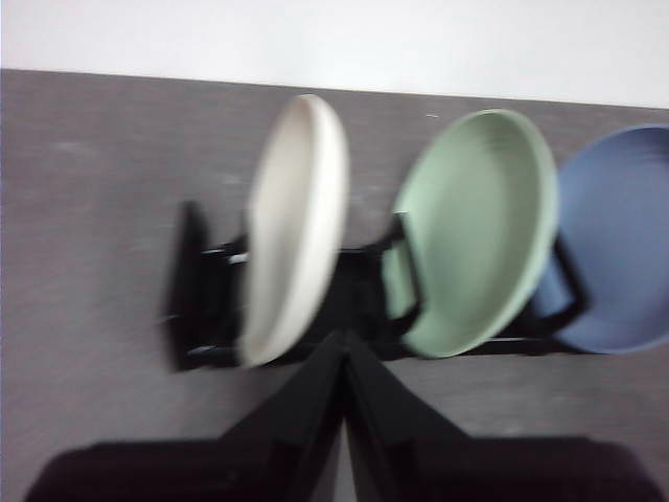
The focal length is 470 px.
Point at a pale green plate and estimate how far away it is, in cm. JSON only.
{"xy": [477, 199], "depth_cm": 40.0}
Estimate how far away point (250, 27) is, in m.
0.62
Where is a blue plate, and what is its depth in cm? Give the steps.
Position in the image: (614, 185)
Endpoints: (612, 134), (612, 352)
Span in pixels = 352 - 134 = 218 px
Real span ~ 19.6 cm
Distance from the camera = focal length * real span / span in pixels = 470 * 19.6 / 218 = 42.3 cm
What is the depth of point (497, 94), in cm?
73.7
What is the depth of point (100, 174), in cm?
52.8
